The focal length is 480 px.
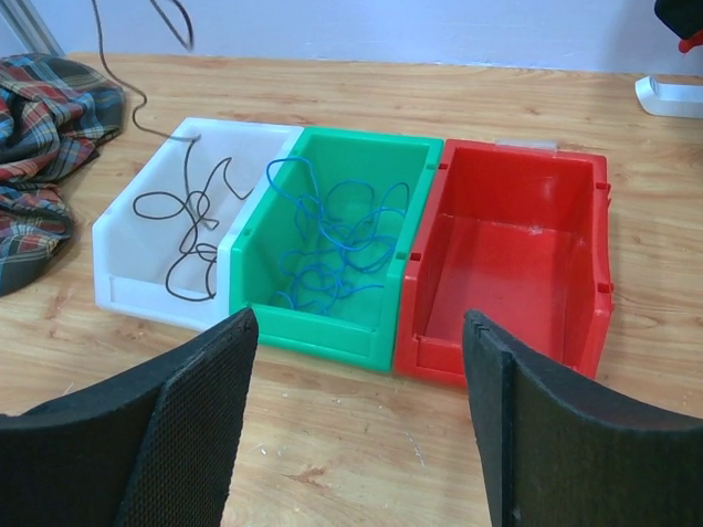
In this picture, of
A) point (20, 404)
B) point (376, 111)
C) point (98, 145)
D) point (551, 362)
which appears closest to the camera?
point (551, 362)

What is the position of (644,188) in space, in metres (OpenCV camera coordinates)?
(0.266, -0.068, 0.412)

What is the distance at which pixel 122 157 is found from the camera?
56.0 centimetres

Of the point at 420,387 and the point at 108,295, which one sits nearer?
the point at 420,387

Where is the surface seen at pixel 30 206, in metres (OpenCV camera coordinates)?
(-0.308, -0.055, 0.472)

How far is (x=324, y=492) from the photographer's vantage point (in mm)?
298

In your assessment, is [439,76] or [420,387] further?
[439,76]

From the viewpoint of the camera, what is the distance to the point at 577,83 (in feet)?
1.719

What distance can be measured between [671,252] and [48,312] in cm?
52.9

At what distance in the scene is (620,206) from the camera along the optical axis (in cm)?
40.3

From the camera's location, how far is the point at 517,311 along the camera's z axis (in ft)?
1.159

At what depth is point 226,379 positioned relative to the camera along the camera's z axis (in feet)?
0.390

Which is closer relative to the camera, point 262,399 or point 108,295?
point 262,399

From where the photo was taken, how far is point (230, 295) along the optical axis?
338 mm

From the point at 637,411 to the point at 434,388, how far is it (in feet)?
0.876

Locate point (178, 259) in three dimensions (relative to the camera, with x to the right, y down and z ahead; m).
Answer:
(-0.156, -0.004, 0.439)

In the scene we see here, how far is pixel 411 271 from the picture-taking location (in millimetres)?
294

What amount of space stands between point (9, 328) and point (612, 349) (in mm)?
488

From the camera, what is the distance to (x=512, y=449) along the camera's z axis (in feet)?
0.301

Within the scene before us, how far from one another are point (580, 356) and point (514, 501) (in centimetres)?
20.7

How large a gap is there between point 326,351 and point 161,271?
0.633 feet

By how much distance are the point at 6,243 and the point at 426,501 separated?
0.431m

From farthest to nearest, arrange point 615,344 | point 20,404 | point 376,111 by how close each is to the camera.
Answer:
1. point 376,111
2. point 20,404
3. point 615,344
